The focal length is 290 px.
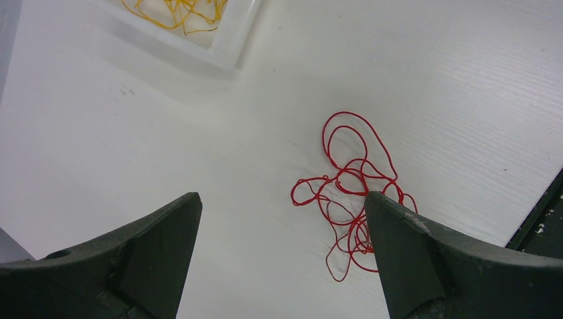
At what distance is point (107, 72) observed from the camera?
0.388 m

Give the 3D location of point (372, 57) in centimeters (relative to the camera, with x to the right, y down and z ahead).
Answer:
(8.2, -9.8, 27.3)

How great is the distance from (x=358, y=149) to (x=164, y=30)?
213 millimetres

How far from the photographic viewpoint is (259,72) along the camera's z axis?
0.313 meters

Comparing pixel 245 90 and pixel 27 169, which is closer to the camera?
pixel 245 90

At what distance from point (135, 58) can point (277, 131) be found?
219 millimetres

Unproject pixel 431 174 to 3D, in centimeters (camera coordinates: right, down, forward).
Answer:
(13.5, 1.3, 26.3)

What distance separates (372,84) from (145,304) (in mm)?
254

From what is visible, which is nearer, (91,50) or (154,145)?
(154,145)

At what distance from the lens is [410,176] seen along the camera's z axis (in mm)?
270

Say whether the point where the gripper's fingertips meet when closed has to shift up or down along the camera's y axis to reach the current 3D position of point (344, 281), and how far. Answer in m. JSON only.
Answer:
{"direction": "down", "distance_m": 0.108}

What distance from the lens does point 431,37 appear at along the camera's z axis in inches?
10.03

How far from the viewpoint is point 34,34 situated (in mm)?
433

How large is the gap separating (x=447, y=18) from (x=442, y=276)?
0.254 m

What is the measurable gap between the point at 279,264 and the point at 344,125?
0.170 meters

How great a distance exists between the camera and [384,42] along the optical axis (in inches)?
10.56

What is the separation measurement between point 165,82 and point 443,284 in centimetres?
36.4

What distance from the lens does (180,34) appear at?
0.338m

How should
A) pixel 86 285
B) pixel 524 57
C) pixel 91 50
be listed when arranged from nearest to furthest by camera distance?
pixel 86 285, pixel 524 57, pixel 91 50

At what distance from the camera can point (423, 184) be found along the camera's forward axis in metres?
0.266

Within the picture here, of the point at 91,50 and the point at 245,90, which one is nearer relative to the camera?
the point at 245,90

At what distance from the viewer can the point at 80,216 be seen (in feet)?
1.400

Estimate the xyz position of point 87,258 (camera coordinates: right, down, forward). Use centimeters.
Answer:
(-4.8, 2.4, 6.9)

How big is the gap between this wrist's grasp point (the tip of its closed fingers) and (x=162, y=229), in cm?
6.4

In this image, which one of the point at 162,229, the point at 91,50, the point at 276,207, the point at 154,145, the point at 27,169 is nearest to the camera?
the point at 162,229

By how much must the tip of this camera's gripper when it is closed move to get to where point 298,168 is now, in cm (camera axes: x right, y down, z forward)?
(1.5, -1.0, 15.7)

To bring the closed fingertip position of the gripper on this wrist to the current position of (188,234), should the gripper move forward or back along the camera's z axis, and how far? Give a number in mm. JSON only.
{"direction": "back", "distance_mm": 20}
